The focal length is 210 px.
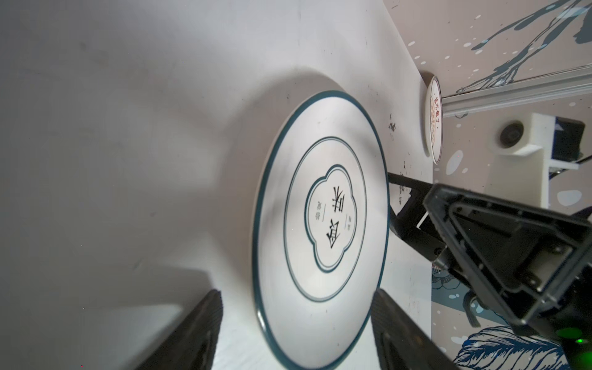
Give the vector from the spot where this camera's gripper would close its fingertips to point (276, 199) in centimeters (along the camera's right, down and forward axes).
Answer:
(-1.0, -4.1, 2.6)

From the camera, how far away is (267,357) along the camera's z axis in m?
0.120

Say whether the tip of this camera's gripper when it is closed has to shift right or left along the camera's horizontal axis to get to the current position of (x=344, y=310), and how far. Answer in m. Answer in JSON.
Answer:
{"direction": "right", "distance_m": 0.044}

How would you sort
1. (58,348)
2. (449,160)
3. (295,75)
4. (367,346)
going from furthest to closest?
(449,160) → (367,346) → (295,75) → (58,348)

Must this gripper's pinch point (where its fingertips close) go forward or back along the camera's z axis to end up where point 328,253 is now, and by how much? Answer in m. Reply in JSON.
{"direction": "forward", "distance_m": 0.067}

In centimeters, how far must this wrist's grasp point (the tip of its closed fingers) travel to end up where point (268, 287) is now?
2.7

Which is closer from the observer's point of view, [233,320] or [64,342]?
[64,342]

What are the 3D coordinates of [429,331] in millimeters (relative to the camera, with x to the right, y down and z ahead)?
(331, 347, 511)

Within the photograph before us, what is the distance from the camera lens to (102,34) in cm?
6.8

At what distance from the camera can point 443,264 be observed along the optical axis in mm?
184

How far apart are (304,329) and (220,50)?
16.2 cm

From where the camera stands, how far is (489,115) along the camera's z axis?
1.723 ft

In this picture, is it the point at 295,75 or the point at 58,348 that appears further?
the point at 295,75

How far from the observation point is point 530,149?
16.0 cm

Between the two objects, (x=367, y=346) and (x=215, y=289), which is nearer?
(x=215, y=289)

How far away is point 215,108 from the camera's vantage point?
0.097 m

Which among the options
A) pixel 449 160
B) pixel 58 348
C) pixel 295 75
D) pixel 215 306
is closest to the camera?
pixel 58 348

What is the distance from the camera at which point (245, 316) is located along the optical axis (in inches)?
4.30

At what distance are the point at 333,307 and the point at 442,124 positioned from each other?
0.560 metres

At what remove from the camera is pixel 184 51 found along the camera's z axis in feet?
0.284

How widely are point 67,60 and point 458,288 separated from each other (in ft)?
2.488

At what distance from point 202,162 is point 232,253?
0.145 ft

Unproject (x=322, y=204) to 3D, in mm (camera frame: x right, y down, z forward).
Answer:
(20, 17, 154)

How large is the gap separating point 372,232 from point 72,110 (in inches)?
8.88

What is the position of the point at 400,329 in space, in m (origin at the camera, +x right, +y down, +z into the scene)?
(0.036, 0.048, 0.071)

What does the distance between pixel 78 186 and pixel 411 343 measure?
0.113 meters

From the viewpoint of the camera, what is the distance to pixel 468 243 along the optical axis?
12.1 centimetres
